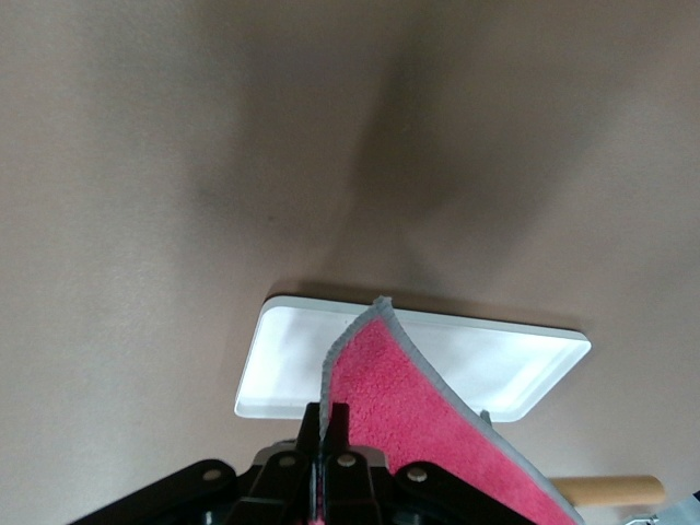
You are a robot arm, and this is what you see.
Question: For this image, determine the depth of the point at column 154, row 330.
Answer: approximately 22.9 centimetres

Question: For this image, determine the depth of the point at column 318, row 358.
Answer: approximately 26.6 centimetres

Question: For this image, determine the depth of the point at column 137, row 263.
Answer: approximately 19.8 centimetres

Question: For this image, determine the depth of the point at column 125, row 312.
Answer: approximately 21.6 centimetres

